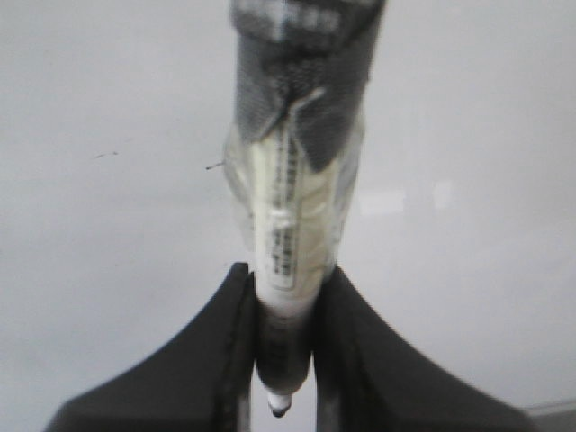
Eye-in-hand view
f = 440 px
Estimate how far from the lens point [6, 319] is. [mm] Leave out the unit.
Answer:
232
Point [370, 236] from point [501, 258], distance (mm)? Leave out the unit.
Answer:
81
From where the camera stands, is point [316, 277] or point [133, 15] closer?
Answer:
point [316, 277]
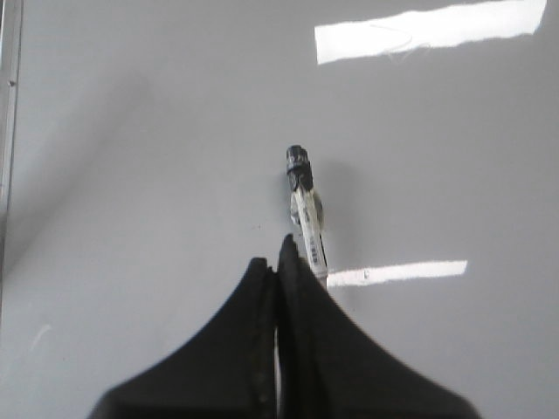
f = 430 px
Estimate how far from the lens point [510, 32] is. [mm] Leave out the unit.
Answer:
427
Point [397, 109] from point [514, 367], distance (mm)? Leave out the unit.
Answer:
241
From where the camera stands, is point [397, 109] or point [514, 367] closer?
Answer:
point [514, 367]
